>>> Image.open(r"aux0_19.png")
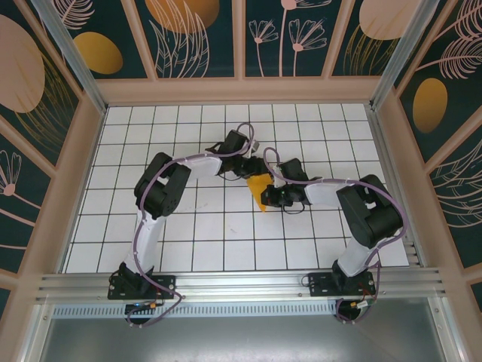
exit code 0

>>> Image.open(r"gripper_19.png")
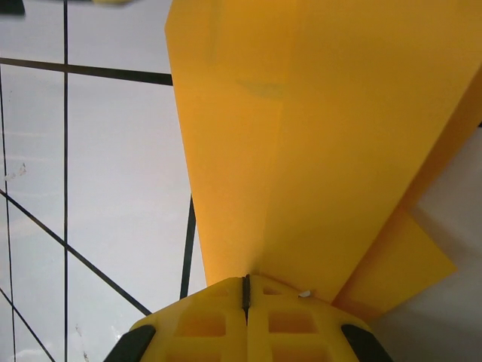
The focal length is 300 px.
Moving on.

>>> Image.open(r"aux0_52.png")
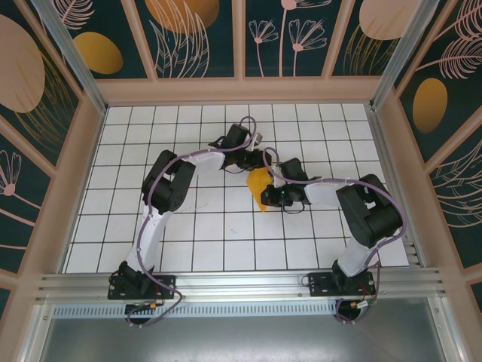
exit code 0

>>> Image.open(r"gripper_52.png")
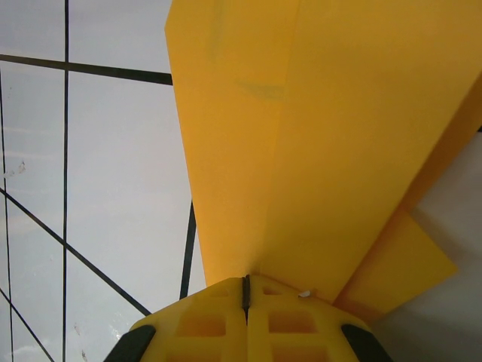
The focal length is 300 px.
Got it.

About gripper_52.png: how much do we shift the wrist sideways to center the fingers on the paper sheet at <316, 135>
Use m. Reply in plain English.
The off-center distance of the paper sheet at <316, 135> from the gripper centerline is 0.016 meters right.
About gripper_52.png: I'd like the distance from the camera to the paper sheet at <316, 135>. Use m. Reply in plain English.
Along the camera's viewing axis, the paper sheet at <316, 135> is 0.072 meters out.
